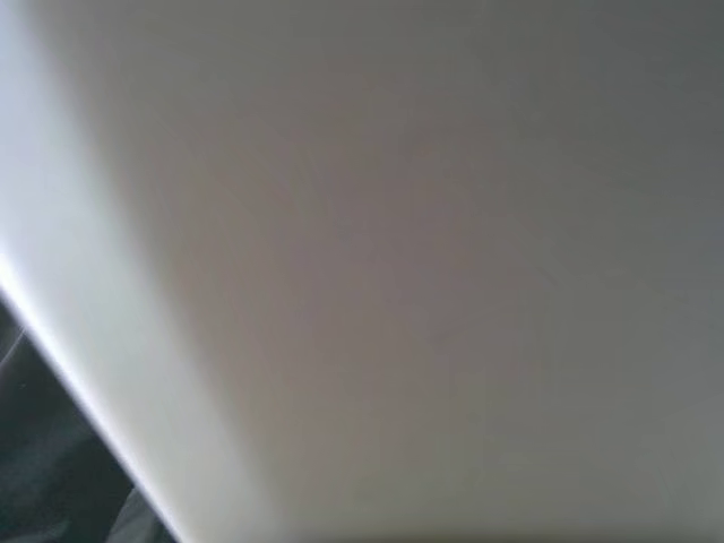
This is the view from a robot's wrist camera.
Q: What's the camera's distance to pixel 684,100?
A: 3 cm
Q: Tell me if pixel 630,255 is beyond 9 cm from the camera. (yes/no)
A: no
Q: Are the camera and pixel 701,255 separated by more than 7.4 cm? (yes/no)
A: no
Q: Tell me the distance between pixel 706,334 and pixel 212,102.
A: 5 cm
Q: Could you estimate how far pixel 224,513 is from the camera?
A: 6 cm
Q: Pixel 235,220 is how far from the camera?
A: 4 cm
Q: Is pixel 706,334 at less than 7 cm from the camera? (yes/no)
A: yes
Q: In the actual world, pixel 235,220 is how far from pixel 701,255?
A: 4 cm
